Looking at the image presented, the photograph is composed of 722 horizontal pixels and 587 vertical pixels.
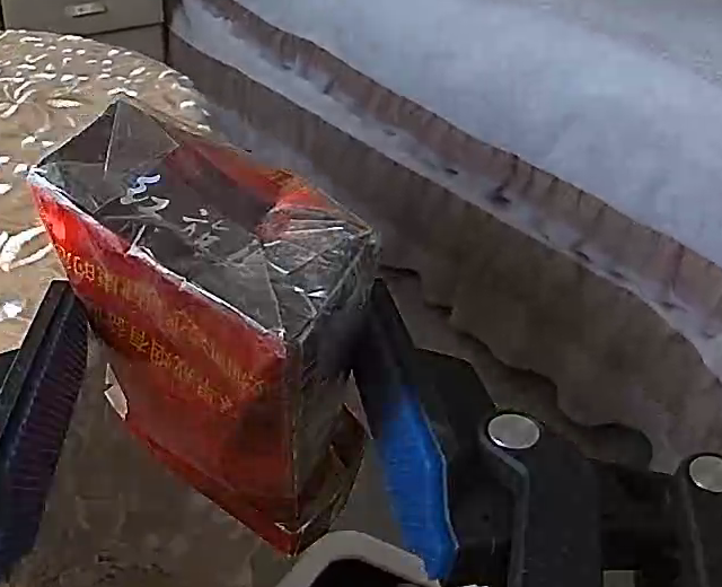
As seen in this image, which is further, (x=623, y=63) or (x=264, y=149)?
(x=264, y=149)

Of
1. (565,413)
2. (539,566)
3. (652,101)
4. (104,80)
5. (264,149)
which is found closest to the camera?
(539,566)

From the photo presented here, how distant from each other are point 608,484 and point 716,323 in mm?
647

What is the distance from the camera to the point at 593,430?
92.2 cm

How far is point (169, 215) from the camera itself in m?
0.096

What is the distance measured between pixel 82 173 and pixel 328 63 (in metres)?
1.138

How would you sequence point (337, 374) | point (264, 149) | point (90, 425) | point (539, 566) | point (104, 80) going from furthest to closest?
point (264, 149), point (104, 80), point (90, 425), point (337, 374), point (539, 566)

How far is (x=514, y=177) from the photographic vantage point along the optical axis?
0.867 m

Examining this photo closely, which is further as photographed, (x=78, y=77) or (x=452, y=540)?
(x=78, y=77)

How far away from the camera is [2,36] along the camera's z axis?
0.639 metres

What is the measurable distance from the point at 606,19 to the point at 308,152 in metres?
0.672

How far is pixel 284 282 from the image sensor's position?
9.0 centimetres

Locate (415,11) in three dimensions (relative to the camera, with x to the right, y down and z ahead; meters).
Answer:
(0.094, -0.425, 1.006)

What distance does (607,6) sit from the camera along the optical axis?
3.055 ft

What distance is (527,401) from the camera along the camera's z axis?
979mm

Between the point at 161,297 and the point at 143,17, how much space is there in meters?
1.822

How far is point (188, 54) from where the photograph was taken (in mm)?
1707

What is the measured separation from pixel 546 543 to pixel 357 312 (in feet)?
0.150

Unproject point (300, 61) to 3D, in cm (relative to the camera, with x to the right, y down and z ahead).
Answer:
(-10.7, -42.9, 123.6)

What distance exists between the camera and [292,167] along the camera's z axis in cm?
144.0

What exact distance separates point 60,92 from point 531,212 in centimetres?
56.7

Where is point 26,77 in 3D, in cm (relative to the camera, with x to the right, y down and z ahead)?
(-28.6, -18.0, 52.4)
